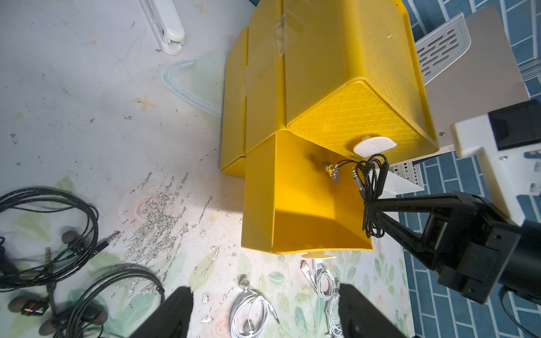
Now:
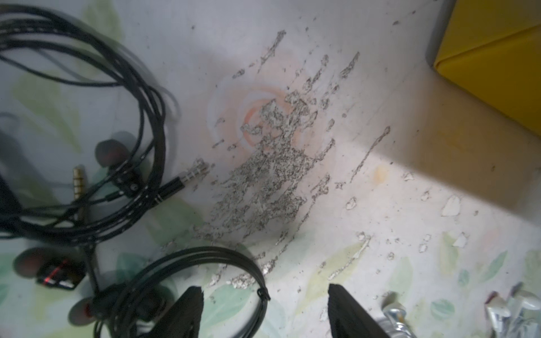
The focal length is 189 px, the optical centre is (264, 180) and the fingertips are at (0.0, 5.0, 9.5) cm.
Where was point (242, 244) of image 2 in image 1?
[145, 268]
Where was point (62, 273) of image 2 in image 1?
[36, 305]
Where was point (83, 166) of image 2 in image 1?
[49, 247]
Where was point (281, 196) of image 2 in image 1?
[163, 238]
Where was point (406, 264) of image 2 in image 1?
[244, 257]
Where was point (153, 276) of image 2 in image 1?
[88, 297]
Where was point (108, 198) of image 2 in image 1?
[68, 257]
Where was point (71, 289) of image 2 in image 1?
[41, 314]
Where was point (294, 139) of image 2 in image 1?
[164, 211]
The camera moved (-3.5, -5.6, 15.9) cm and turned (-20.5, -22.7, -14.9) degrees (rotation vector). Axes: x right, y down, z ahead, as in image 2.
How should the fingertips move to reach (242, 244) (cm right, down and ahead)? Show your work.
Same point in image 1: (145, 268)
Lens distortion: small, but non-square pixels can throw off triangulation
Estimated depth ≈ 11.1 cm
Right of the camera ≈ -1.3 cm
Down from the camera ≈ 3.5 cm
Offset = (right, down, depth) - fingertips = (-1.3, 3.5, 11.1) - (0.0, 5.0, 9.5) = (-1.3, -1.5, 1.6) cm
Is that point where the fingertips would close? no
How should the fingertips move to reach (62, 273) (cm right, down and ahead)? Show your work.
Same point in image 1: (36, 305)
Lens distortion: small
With the camera's turn undone = (36, 305) rotated by (20.5, 22.7, 14.9) degrees = (167, 172)
Disparity in x = 167 - 62 = 105 px
Pixels from centre = 167 - 264 = -97 px
Depth = (focal length × move right - pixels from centre × move ahead) / disparity = (189 × (-3.5) - (-97) × 15.9) / 105 = (-661.5 - (-1542.3)) / 105 = 880.8 / 105 = 8.4 cm
Right of the camera ≈ -9.0 cm
Down from the camera ≈ 3.8 cm
Offset = (right, down, depth) - fingertips = (-9.0, 3.8, 8.4) - (0.0, 5.0, 9.5) = (-9.0, -1.2, -1.1) cm
Is that point where the fingertips would close? no
